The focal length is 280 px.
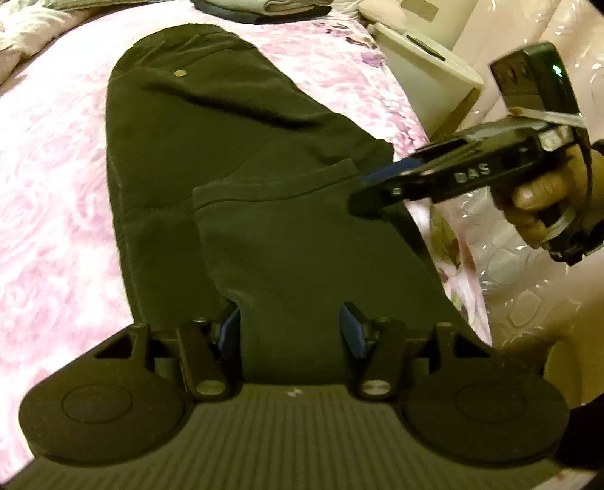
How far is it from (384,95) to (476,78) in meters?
0.735

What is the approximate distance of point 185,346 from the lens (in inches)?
3.17

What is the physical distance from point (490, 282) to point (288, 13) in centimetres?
108.0

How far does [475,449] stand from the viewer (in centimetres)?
3.9

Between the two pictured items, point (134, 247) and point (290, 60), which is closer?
point (134, 247)

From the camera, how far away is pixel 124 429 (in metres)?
0.043

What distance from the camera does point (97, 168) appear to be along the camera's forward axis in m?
0.237

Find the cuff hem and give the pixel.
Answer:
(271, 184)

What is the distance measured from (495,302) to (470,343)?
1029 mm

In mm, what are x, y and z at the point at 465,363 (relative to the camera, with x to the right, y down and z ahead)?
(47, 33, 68)

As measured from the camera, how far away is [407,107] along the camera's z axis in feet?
1.518

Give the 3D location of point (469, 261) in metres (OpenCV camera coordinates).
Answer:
(0.199, 0.012, 0.296)

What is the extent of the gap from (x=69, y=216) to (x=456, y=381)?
30.2 centimetres

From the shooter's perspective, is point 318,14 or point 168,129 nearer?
point 168,129

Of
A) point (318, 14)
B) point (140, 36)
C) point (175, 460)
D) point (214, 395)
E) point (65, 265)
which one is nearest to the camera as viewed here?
point (175, 460)

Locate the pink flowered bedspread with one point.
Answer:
(56, 188)

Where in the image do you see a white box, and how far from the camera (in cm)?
(423,72), 81.3 cm

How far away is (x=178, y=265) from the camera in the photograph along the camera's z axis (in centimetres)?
17.9

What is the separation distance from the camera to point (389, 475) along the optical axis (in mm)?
38

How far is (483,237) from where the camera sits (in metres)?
0.868
